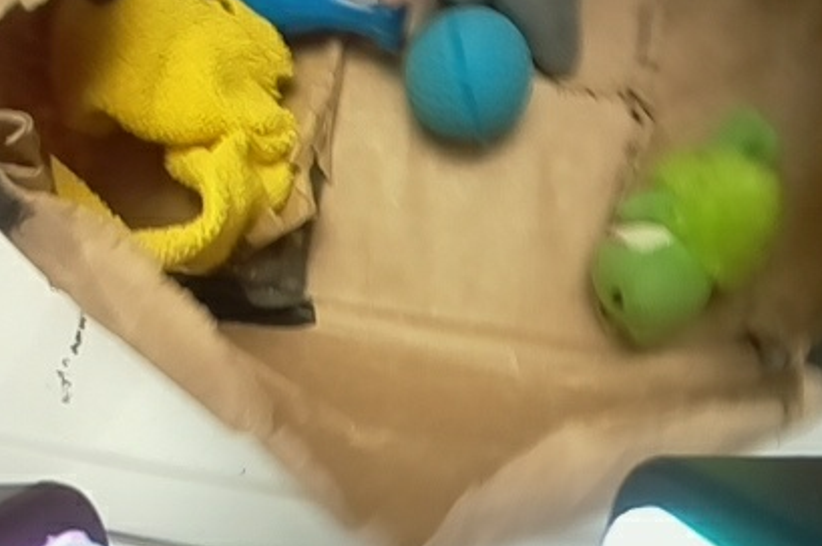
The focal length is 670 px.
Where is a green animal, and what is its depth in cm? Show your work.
Pixel: (690, 239)
Edges: (597, 296), (777, 168)
Span in pixels = sqrt((777 - 597)**2 + (296 - 168)**2) = 221 px
Actual span ~ 6.4 cm
Distance = focal length * actual span / span in pixels = 670 * 6.4 / 221 = 19.4 cm
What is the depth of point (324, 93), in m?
0.229
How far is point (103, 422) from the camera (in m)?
0.247
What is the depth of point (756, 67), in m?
0.227
